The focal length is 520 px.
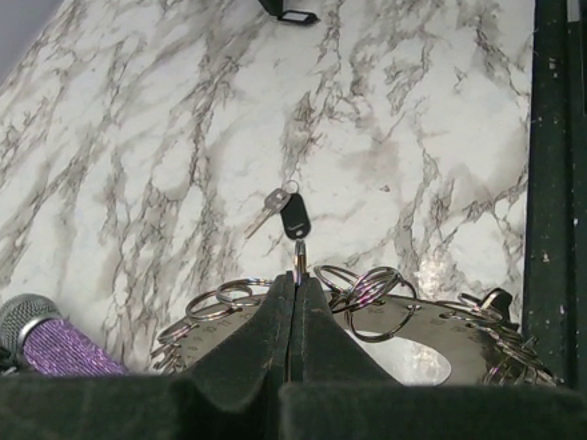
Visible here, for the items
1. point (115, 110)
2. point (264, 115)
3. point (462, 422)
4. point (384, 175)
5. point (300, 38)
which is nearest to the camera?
point (462, 422)

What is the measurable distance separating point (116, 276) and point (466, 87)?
0.353 meters

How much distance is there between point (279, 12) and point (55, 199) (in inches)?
12.60

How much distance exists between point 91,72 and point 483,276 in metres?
0.572

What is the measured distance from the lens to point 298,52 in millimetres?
561

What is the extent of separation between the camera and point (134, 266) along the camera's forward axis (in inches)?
18.80

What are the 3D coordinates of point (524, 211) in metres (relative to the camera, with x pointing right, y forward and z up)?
(0.166, 0.366, 0.006)

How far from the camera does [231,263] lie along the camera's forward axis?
439 millimetres

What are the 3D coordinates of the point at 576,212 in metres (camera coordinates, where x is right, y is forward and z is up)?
(0.198, 0.353, 0.005)

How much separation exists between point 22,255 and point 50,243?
34mm

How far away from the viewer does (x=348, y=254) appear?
15.81 inches

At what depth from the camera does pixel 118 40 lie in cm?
71.8

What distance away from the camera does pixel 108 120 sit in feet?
2.035

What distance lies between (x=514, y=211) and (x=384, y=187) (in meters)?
0.103

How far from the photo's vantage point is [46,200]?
57.9 centimetres

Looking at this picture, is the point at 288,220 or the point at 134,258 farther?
the point at 134,258

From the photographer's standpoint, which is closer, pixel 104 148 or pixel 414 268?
pixel 414 268

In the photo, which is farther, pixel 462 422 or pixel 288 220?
pixel 288 220

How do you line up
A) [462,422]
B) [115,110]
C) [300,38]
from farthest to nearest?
[115,110] > [300,38] > [462,422]

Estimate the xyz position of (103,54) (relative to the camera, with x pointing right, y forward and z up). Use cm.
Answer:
(-25.4, 71.2, 22.2)

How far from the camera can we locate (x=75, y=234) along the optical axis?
531mm

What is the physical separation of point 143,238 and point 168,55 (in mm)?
270

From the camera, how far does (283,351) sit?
0.303ft
